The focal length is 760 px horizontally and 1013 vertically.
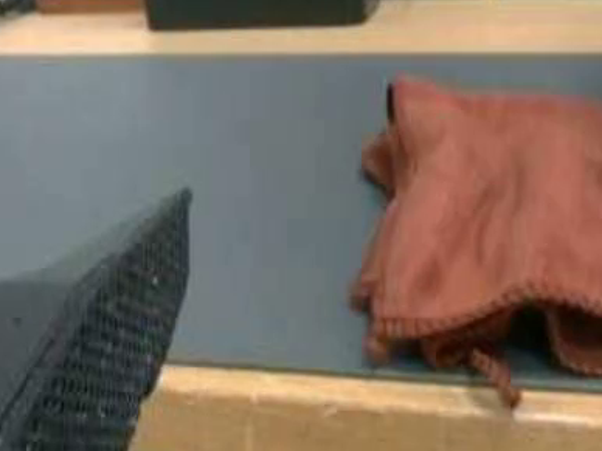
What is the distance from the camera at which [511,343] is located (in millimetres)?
245

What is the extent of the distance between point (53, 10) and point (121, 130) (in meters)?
0.499

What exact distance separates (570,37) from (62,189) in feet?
1.353

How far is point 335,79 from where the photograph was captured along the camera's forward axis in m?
0.554

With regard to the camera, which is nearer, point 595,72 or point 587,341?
point 587,341

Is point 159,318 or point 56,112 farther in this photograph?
point 56,112

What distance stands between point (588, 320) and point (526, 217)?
3.7 centimetres

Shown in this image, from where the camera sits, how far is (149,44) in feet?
2.391

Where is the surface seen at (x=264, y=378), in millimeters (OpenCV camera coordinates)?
(-10, 37, 254)

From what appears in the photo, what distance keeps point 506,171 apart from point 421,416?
4.16 inches

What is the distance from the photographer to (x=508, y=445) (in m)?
0.223

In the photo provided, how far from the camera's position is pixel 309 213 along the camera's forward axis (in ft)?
1.157

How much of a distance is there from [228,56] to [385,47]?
0.134m

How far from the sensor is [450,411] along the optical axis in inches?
8.94

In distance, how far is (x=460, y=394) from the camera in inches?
9.07

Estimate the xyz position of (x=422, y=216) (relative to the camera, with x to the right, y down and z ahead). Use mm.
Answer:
(45, -2, 272)

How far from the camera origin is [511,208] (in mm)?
275

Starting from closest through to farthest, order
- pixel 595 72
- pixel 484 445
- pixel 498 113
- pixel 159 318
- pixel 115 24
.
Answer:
1. pixel 159 318
2. pixel 484 445
3. pixel 498 113
4. pixel 595 72
5. pixel 115 24

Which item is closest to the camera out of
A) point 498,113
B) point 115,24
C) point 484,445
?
point 484,445

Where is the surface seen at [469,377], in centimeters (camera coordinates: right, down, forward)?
(5.4, 3.6, 23.4)

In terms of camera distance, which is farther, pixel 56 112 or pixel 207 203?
pixel 56 112

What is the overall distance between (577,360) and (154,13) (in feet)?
2.104

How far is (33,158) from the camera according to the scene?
46.5 centimetres
